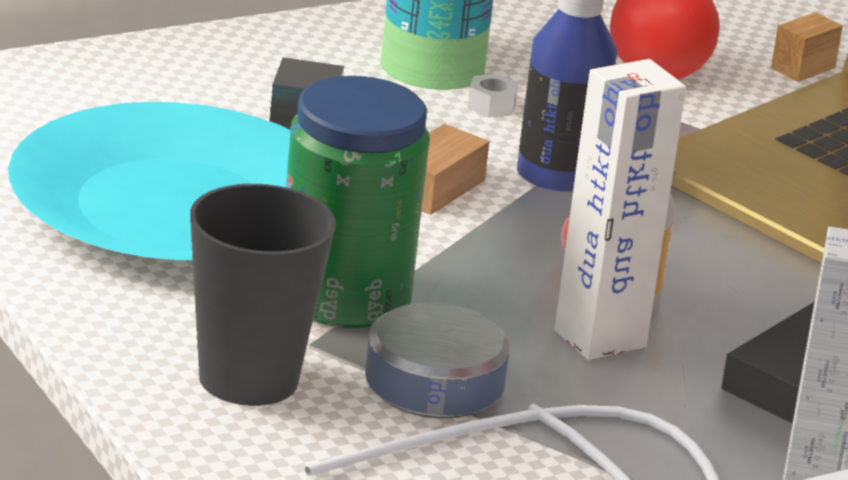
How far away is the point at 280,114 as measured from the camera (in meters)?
2.287

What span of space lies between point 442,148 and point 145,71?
0.820ft

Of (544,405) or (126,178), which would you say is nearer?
(544,405)

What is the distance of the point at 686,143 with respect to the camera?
7.628 ft

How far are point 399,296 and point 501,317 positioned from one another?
7.2 centimetres

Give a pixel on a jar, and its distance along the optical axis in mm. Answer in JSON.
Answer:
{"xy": [363, 189], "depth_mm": 2029}

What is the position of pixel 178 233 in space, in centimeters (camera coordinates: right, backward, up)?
(-15.8, -216.2, 0.4)

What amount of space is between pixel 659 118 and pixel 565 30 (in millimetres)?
231

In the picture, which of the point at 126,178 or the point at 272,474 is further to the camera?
the point at 126,178

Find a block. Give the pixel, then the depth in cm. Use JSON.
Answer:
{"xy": [806, 46], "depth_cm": 245.1}

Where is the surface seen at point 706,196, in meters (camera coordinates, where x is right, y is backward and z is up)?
(0.191, -2.269, 0.029)

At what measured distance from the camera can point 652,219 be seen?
6.717ft

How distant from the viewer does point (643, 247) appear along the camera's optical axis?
2.054 metres

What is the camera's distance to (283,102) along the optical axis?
228.2cm

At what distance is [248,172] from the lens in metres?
2.241

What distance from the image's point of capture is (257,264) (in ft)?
6.349

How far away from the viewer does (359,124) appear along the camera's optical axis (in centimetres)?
202.2

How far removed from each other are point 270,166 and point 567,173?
200mm

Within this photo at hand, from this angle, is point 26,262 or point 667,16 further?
point 667,16
